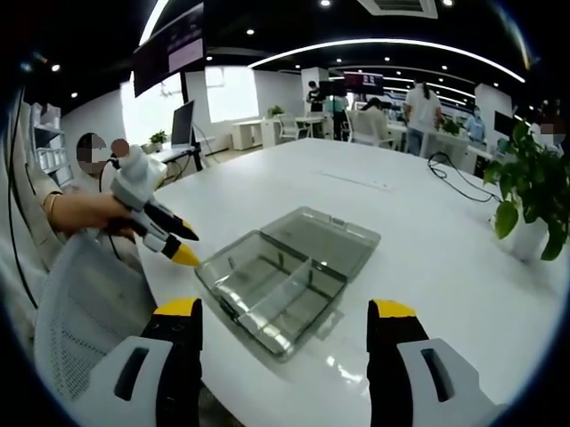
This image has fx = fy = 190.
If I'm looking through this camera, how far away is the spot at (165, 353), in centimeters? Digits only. 6.8
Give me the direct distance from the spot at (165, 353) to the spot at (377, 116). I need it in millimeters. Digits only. 2222
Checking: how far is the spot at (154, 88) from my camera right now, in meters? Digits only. 2.887
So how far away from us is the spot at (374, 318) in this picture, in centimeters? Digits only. 11.0
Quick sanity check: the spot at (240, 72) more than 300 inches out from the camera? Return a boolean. false
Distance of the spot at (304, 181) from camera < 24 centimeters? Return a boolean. false
